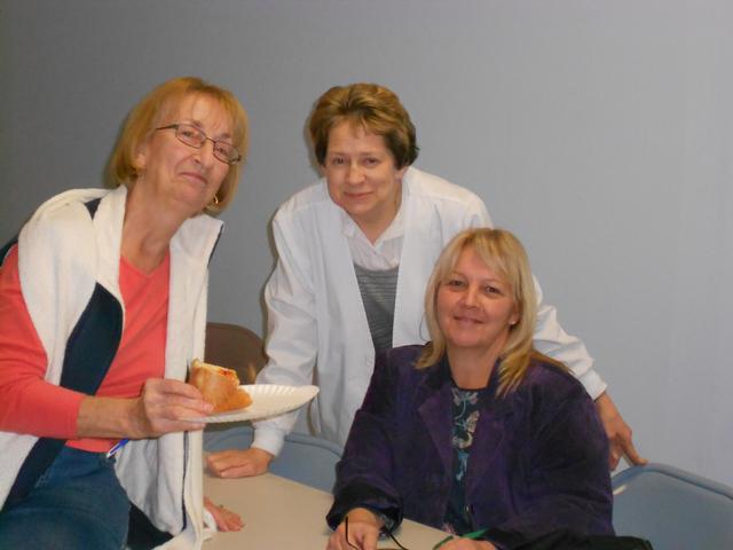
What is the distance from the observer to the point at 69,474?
67.3 inches

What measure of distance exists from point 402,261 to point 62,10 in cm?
325

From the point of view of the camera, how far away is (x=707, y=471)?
111 inches

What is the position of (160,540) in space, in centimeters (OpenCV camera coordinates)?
(-43, 55, 187)

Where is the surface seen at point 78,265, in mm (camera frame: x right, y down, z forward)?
(-543, -18, 1690)

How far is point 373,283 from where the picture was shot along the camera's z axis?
2.68m

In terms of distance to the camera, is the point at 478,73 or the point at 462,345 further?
the point at 478,73

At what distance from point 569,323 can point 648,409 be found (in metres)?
0.38

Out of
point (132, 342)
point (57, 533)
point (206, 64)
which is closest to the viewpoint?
point (57, 533)

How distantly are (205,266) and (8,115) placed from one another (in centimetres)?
388

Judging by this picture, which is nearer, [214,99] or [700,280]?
[214,99]

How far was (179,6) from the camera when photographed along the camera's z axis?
4262mm

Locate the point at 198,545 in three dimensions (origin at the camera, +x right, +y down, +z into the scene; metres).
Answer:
(-0.33, 0.53, 1.77)

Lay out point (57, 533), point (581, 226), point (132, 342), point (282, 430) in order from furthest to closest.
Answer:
point (581, 226) > point (282, 430) > point (132, 342) > point (57, 533)

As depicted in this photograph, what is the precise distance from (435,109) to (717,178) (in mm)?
1070

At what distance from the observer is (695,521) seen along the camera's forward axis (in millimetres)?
1946

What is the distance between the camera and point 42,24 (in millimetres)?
5043

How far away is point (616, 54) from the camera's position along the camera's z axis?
2828mm

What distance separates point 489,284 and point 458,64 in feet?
4.34

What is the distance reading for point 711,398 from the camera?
9.08 feet

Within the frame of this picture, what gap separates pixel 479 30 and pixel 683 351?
1.30 metres

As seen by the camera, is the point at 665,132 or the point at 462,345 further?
the point at 665,132

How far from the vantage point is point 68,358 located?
1676mm
